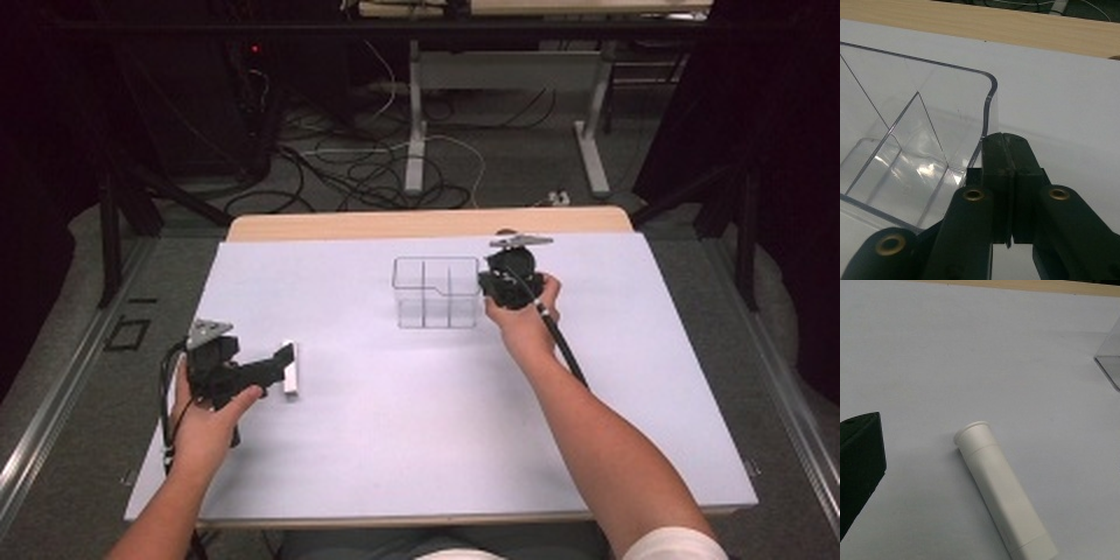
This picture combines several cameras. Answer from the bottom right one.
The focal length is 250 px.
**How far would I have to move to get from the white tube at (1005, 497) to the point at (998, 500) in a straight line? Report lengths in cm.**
Approx. 0.4 cm

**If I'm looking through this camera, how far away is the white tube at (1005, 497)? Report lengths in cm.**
Approx. 14.6 cm

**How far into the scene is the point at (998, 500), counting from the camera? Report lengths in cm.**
Approx. 14.5 cm

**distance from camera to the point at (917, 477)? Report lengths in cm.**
Approx. 16.3 cm

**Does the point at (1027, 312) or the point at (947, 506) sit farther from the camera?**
The point at (1027, 312)

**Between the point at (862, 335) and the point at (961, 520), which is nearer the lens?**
The point at (961, 520)

